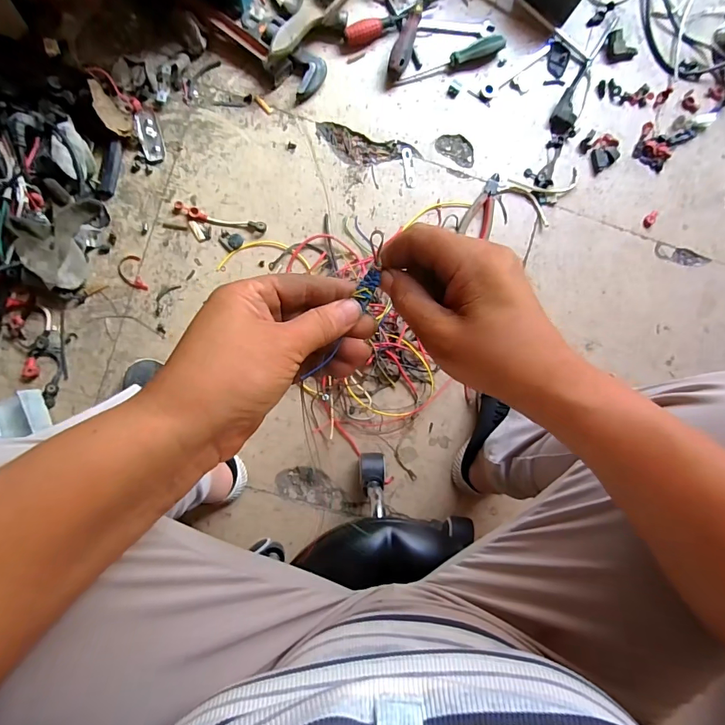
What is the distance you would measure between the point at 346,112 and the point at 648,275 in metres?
0.59

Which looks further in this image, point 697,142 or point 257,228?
point 697,142

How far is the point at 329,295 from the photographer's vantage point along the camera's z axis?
252mm

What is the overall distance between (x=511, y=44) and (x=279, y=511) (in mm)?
876

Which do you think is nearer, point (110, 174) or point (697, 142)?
point (110, 174)

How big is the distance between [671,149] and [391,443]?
2.338ft

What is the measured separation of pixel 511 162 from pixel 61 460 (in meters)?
0.76

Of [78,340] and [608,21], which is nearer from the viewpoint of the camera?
[78,340]

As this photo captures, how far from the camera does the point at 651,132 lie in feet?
2.37

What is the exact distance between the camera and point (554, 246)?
70.8 centimetres

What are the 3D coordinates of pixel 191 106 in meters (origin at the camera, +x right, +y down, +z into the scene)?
(-0.271, -0.407, 0.661)

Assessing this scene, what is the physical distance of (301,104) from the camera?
67.4cm

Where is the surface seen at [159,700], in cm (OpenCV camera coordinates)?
(-13.3, 22.1, 27.4)

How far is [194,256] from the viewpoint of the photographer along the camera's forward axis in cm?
66.0

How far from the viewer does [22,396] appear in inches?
23.47

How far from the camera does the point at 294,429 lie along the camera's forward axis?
0.68 m

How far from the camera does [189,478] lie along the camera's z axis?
208 mm

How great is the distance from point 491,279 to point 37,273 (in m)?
0.64

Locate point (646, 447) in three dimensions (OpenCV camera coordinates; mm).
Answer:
(142, 43, 207)

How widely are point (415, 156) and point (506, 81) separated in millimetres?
210

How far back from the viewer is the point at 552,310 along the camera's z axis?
2.346 ft
